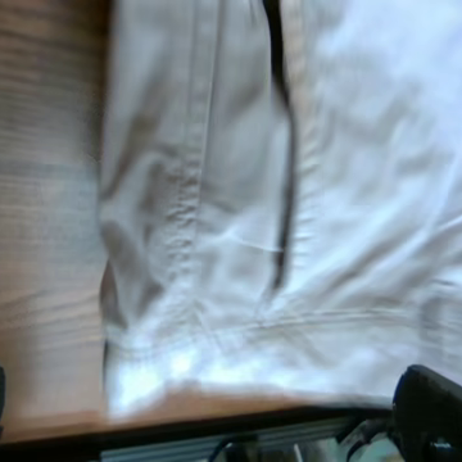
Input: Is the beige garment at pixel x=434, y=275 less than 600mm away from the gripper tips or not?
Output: yes
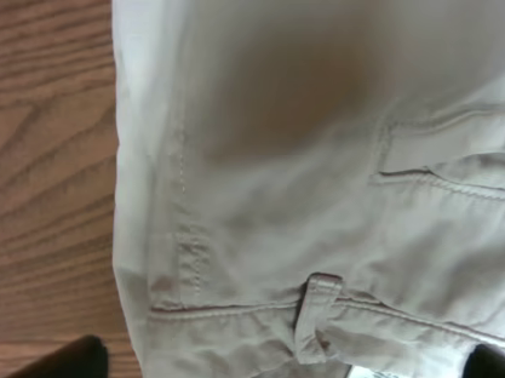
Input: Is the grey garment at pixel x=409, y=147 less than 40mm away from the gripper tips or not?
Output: no
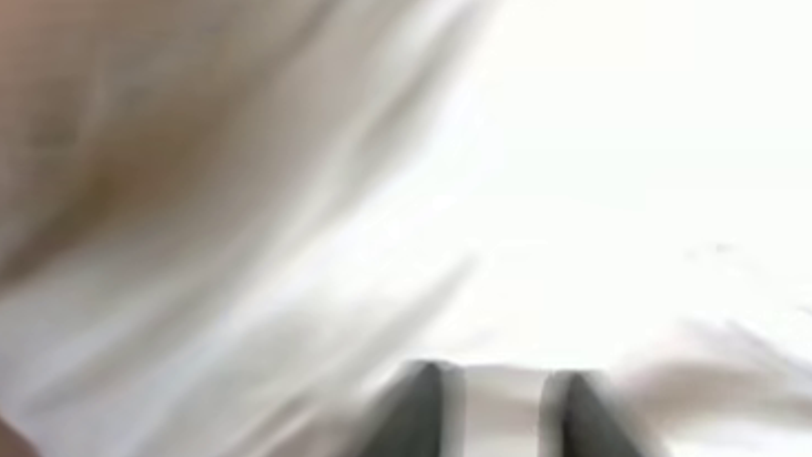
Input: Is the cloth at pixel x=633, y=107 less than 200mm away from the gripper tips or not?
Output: yes
